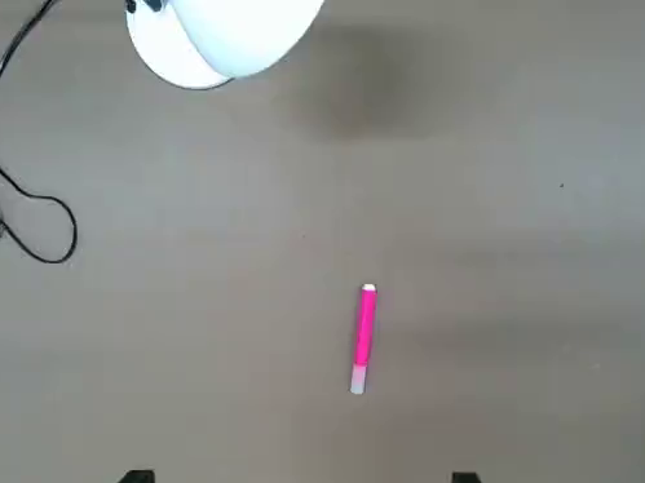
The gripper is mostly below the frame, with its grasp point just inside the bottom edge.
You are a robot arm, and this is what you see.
To center on the pink marker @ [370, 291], the arm must translate right.
Looking down the gripper's axis, the fingertips are behind the pink marker by 44.0 centimeters.
